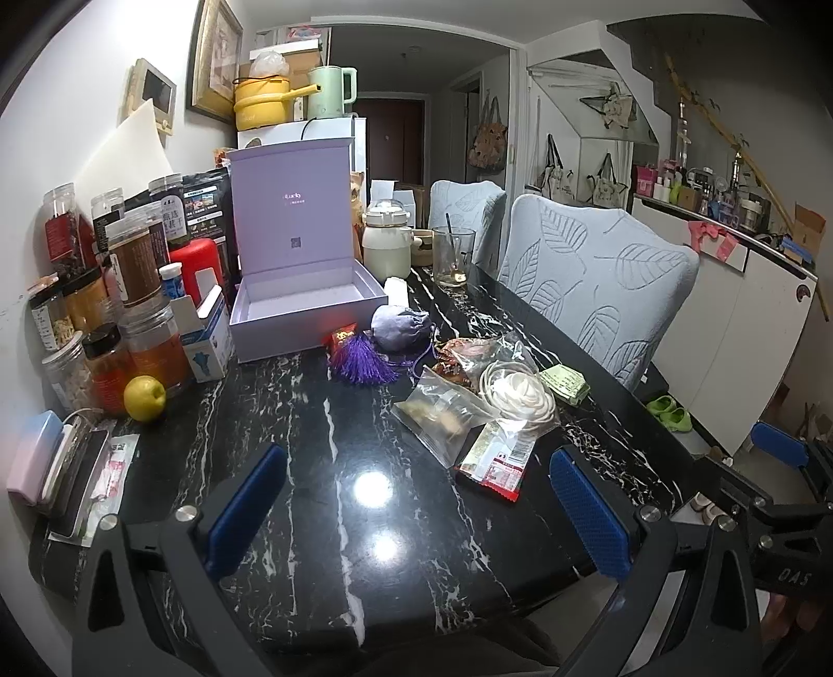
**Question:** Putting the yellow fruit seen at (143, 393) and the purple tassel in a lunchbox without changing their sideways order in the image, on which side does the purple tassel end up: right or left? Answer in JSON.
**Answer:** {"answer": "right"}

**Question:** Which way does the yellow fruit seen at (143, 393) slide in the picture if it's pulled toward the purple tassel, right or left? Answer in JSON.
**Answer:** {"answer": "right"}

